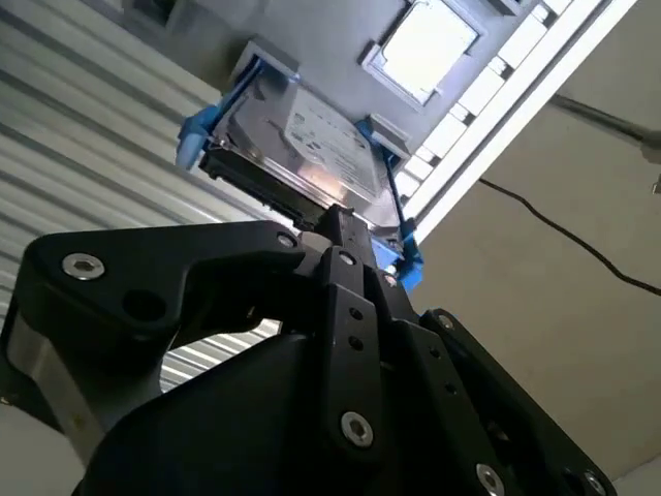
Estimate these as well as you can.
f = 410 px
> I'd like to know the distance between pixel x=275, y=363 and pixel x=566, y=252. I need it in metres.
1.53 meters
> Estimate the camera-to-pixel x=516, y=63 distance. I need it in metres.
0.29 meters
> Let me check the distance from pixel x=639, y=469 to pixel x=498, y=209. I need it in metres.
1.87 meters
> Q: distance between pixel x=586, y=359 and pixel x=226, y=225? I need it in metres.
1.96 meters
